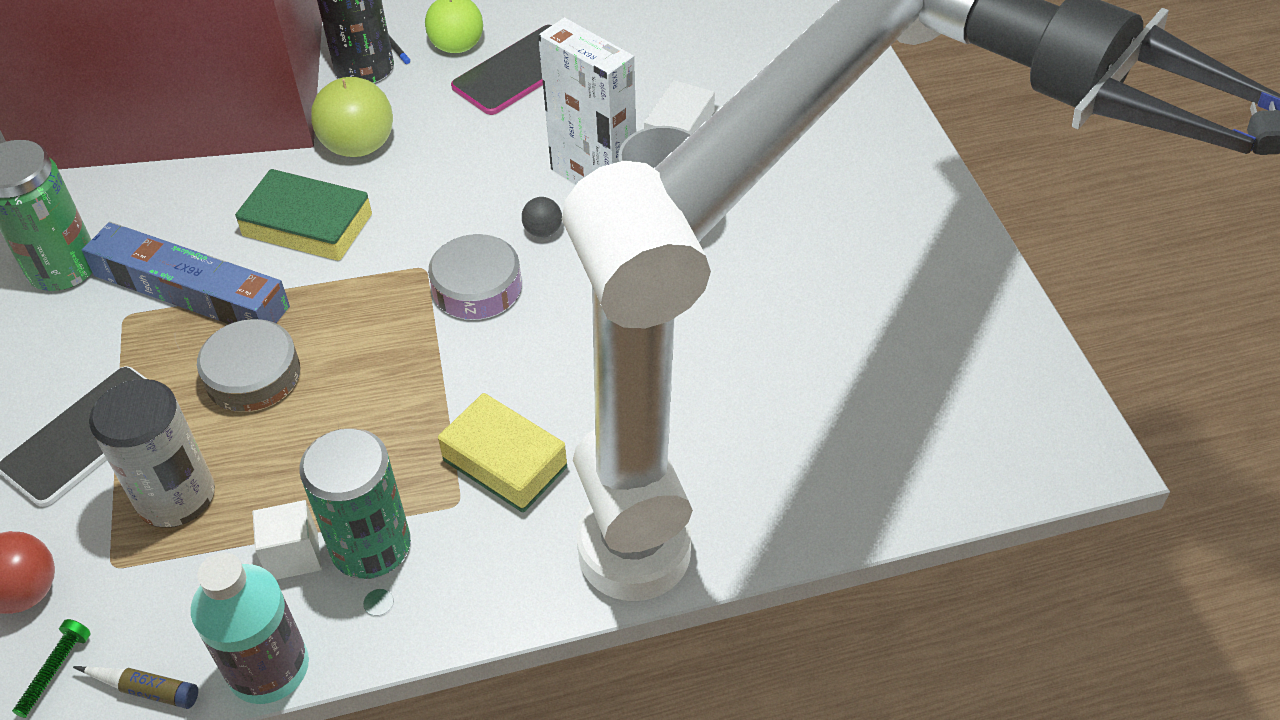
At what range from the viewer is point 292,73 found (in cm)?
132.8

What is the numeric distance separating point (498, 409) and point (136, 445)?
0.947ft

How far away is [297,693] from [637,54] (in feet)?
2.64

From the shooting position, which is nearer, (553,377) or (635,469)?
(635,469)

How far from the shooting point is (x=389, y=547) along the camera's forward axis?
3.446 feet

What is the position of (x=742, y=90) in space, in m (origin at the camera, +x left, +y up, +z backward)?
(-0.070, 0.183, -0.910)

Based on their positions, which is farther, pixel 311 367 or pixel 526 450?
pixel 311 367

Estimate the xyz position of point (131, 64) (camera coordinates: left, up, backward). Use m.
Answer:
(0.493, 0.287, -1.300)

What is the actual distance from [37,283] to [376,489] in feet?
1.62

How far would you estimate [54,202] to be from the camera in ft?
3.97

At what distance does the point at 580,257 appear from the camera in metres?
0.81

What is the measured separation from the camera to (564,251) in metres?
1.30

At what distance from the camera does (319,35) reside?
1512mm

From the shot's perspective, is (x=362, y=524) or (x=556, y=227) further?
(x=556, y=227)

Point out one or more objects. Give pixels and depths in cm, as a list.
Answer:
- can (152, 452): 102.9 cm
- coin (378, 602): 105.8 cm

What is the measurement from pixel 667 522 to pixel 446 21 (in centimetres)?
71.1

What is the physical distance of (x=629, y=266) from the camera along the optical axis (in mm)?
768

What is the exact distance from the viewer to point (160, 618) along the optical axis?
1055 mm
